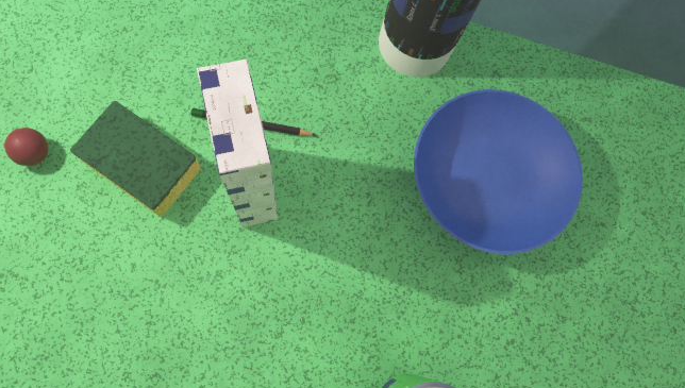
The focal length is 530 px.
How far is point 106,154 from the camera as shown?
528 millimetres

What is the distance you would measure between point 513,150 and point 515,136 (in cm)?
1.6

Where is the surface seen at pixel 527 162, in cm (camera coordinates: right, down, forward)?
(20.9, -3.6, 60.3)

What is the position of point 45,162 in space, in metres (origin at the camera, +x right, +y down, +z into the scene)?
(-0.319, -0.034, 0.558)

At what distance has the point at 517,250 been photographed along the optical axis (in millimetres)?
537

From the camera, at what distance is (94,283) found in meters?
0.529

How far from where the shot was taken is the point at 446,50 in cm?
58.0

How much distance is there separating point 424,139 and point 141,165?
296mm

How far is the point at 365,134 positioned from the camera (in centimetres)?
60.0

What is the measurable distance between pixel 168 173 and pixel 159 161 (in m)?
0.017

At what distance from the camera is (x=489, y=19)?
827 millimetres

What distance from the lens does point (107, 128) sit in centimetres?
53.6

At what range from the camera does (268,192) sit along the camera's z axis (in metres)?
0.457

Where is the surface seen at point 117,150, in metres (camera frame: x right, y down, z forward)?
(-0.229, -0.044, 0.530)

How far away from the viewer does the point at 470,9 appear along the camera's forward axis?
0.513 meters

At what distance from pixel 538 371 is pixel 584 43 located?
52.0 cm
